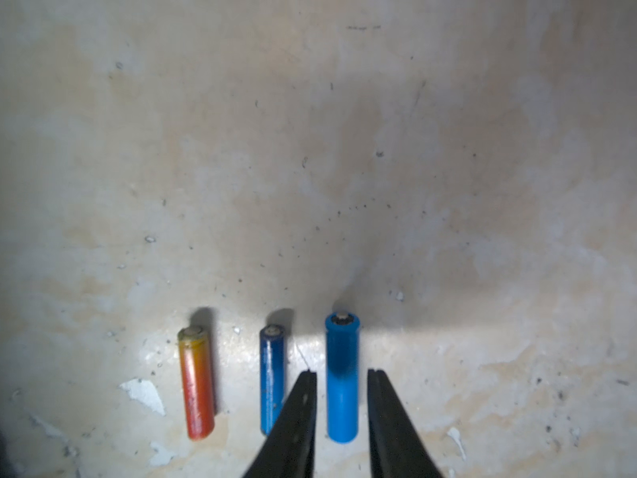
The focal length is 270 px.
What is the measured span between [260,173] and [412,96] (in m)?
0.063

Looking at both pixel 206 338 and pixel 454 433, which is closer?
pixel 206 338

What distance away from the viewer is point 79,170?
0.098 metres

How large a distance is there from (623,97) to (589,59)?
0.022m

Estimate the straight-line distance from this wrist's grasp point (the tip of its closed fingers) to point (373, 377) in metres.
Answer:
0.017

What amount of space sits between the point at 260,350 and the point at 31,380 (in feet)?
0.299

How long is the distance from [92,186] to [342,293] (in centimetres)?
9.9

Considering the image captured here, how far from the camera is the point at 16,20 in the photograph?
0.088m

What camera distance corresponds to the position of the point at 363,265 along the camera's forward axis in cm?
11.0

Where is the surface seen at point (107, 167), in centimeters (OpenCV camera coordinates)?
(-7.5, -2.4, 9.8)

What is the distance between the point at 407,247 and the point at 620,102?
0.103m

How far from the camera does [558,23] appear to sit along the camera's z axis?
0.097 meters

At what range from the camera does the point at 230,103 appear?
0.096 metres

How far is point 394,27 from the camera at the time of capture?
0.094 metres

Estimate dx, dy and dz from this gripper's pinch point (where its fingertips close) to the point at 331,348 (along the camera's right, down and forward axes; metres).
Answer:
(0.000, -0.010, 0.008)

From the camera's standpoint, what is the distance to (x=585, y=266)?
4.58 inches

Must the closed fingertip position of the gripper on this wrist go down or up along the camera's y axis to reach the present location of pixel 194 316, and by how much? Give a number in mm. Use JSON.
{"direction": "up", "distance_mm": 21}

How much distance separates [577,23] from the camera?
0.097m

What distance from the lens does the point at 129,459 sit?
0.397ft

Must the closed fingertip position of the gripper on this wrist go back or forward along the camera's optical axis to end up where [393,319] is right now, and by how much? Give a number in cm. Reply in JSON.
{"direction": "forward", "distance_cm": 2.0}

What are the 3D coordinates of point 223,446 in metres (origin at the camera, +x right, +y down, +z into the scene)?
(-0.042, 0.086, 0.123)

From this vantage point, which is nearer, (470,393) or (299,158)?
(299,158)

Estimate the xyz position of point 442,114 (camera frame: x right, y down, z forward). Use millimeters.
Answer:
(48, -45, 101)

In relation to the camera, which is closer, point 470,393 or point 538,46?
point 538,46

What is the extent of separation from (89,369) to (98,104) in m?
0.094
